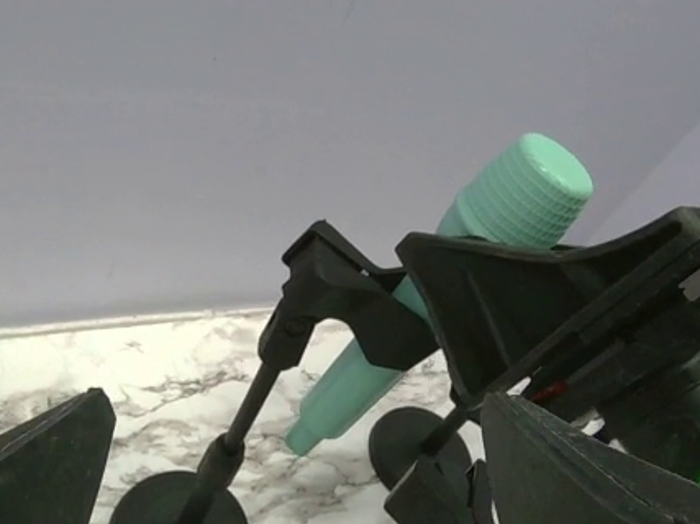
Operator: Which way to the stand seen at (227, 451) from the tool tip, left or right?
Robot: Left.
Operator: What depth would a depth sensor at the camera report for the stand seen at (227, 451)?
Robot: About 0.40m.
